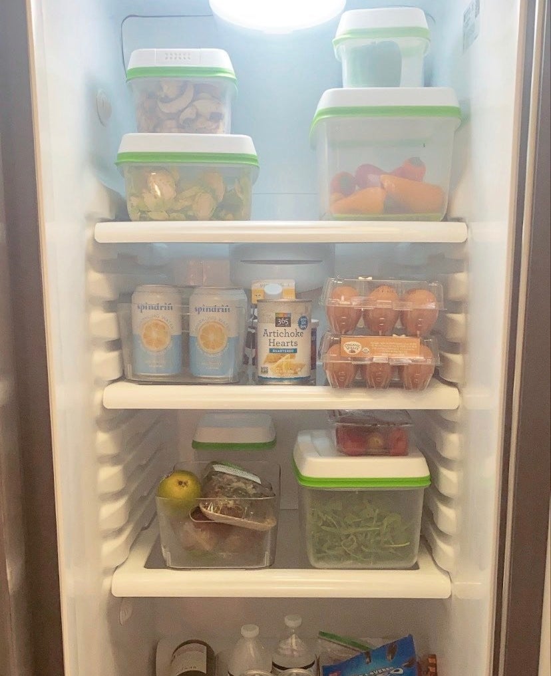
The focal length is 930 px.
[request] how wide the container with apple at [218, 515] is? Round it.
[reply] 16 cm
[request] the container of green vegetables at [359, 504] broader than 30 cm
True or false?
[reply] false
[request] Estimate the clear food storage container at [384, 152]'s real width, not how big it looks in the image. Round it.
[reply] 18 cm
